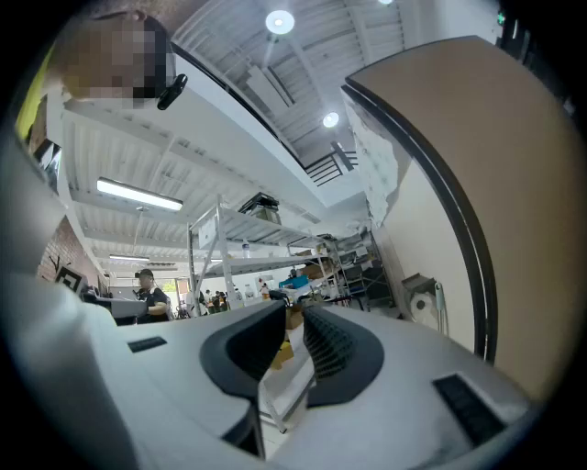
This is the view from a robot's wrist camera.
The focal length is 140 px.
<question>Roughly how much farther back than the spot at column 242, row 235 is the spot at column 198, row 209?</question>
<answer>approx. 0.72 m</answer>
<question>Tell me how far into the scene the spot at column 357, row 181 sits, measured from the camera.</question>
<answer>approx. 2.99 m</answer>
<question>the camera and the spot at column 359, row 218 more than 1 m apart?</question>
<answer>yes</answer>
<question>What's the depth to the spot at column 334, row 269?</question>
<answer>approx. 3.23 m</answer>
